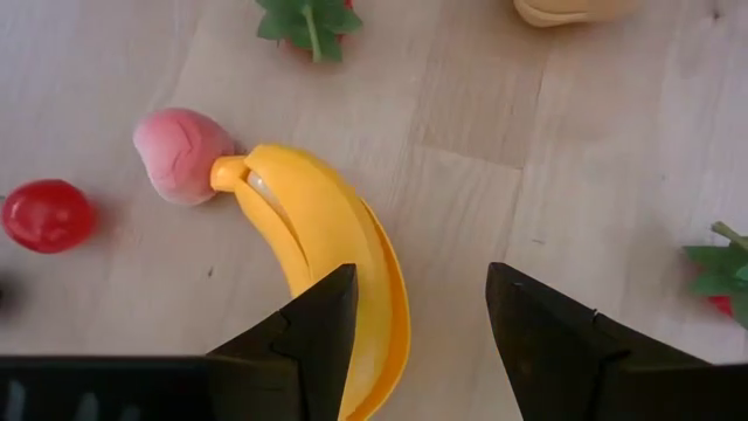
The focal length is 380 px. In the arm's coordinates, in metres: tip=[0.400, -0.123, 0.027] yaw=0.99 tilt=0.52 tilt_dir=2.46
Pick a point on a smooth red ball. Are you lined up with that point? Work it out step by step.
Smooth red ball: pixel (47, 215)
Where the gripper would land: (407, 280)
Error right in the picture ≈ -0.116 m
Error up in the picture ≈ 0.020 m
Picture right, in the arm's axes = (cos(yaw), sin(yaw)) = (cos(0.99), sin(0.99)) = (0.549, 0.836)
Picture up, in the arm's axes = (-sin(yaw), cos(yaw)) = (-0.836, 0.549)
Move = error right × picture right + error up × picture up = -0.116 × (0.549, 0.836) + 0.020 × (-0.836, 0.549) = (-0.080, -0.086) m
New position = tip + move = (0.400, -0.123) + (-0.080, -0.086) = (0.320, -0.209) m
Distance to move = √((-0.080)² + (-0.086)²) = 0.117 m
Lined up (within 0.02 m)? 0.117 ≥ 0.02, so no
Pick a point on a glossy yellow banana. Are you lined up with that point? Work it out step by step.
Glossy yellow banana: pixel (321, 244)
Where the gripper would land: (407, 280)
Error right in the picture ≈ -0.027 m
Error up in the picture ≈ 0.010 m
Picture right, in the arm's axes = (cos(yaw), sin(yaw)) = (cos(0.99), sin(0.99)) = (0.549, 0.836)
Picture up, in the arm's axes = (-sin(yaw), cos(yaw)) = (-0.836, 0.549)
Move = error right × picture right + error up × picture up = -0.027 × (0.549, 0.836) + 0.010 × (-0.836, 0.549) = (-0.023, -0.017) m
New position = tip + move = (0.400, -0.123) + (-0.023, -0.017) = (0.377, -0.140) m
Distance to move = √((-0.023)² + (-0.017)²) = 0.029 m
Lined up (within 0.02 m)? 0.029 ≥ 0.02, so no
